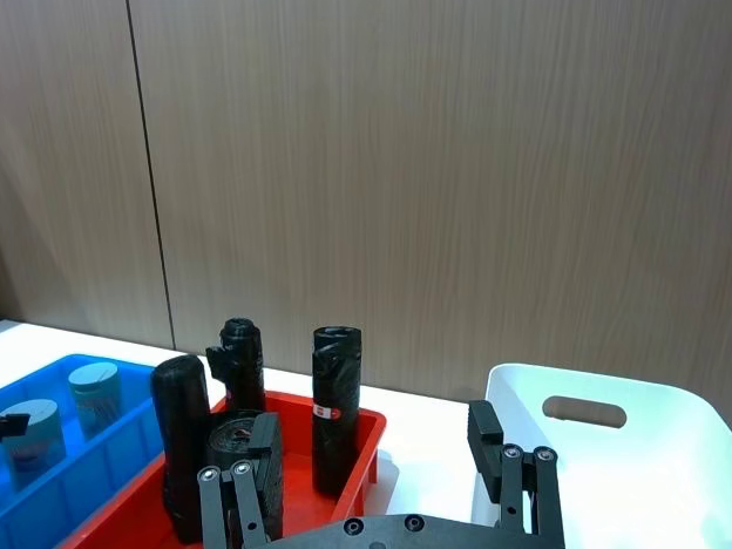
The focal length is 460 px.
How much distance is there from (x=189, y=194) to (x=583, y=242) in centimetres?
51.2

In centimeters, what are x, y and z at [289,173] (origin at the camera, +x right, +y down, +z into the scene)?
(-9.8, -13.0, 59.1)

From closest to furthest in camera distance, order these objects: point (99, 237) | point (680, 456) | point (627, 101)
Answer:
1. point (680, 456)
2. point (627, 101)
3. point (99, 237)

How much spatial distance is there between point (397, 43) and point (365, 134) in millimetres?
103

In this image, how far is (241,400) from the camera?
1.483 ft

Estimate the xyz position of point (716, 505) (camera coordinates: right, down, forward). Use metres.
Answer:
(0.288, 0.189, 0.377)

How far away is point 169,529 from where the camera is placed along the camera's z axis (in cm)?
40.1

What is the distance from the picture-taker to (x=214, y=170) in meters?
0.623

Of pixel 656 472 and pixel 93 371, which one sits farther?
pixel 93 371

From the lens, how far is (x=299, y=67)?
548 mm

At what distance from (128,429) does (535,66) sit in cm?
55.1

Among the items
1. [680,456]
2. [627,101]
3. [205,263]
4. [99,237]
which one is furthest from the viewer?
[99,237]

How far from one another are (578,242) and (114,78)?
2.080ft

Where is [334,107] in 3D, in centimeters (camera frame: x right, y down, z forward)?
(-3.7, -19.9, 54.9)

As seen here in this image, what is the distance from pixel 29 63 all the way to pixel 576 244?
77.7 cm

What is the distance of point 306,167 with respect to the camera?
0.582 m

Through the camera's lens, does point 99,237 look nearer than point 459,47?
No

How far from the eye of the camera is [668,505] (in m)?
0.428

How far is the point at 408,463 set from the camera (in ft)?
1.639

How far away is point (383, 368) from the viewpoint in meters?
0.635

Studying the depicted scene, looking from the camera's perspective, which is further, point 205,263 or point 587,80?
point 205,263

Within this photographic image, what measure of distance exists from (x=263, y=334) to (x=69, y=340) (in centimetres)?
35.9

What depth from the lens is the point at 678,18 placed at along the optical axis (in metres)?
0.424
